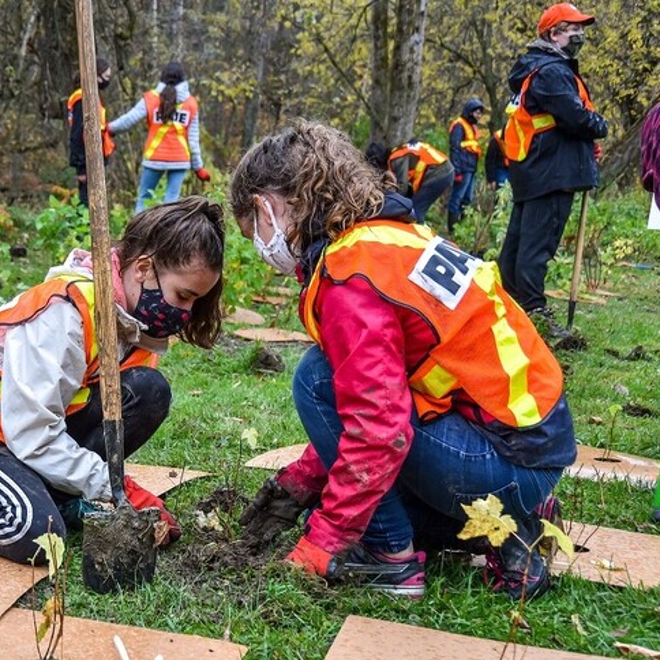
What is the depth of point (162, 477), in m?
3.111
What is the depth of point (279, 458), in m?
3.402
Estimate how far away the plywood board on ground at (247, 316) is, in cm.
642.8
